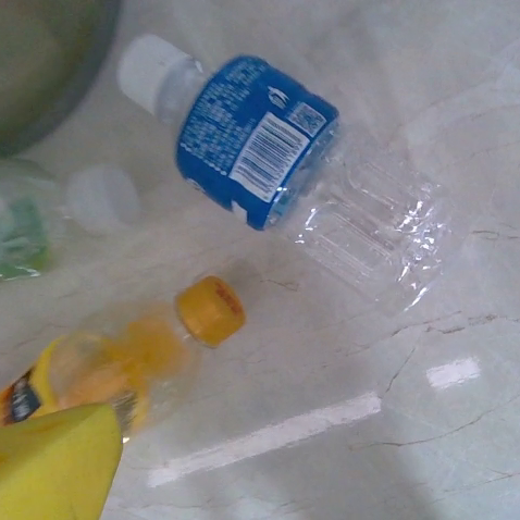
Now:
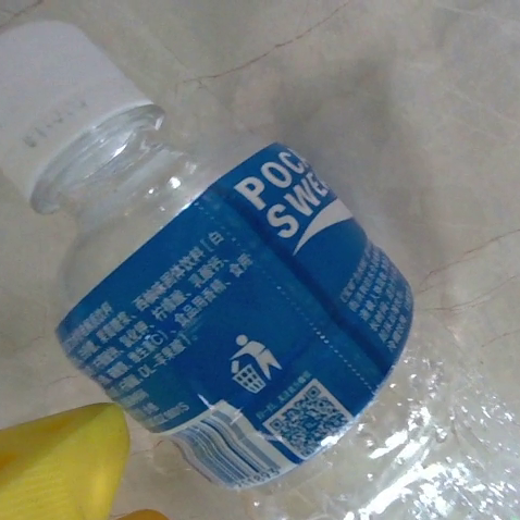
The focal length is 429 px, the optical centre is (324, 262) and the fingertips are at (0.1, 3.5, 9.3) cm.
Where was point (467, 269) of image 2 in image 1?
[418, 124]
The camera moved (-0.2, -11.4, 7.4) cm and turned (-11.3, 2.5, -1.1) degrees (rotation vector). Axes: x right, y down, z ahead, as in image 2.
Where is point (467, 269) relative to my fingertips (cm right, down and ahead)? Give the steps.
Same point in image 1: (418, 124)
Lens distortion: small
Corrected for the turn = (418, 124) rotated by (11.3, -2.5, 1.1) degrees = (410, 27)
Parallax in y = 27 - 269 = -242 px
Pixels from centre = 27 - 262 = -235 px
Depth = (focal length * move down - pixels from centre * move ahead) / parallax = (429 * (-11.4) - (-235) * 7.4) / (-242) = (-4890.6 - (-1739)) / (-242) = -3151.6 / (-242) = 13.0 cm
Right of the camera = (x - centre x) * depth / focal length = (467 - 324) * 13.0 / 429 = 4.3 cm
Down from the camera = (y - centre y) * depth / focal length = (269 - 262) * 13.0 / 429 = 0.2 cm
From the fingertips = (right, down, depth) - fingertips = (4.3, 0.2, 13.0) - (0.1, 3.5, 9.3) = (4.2, -3.3, 3.7) cm
Between the fingers? no
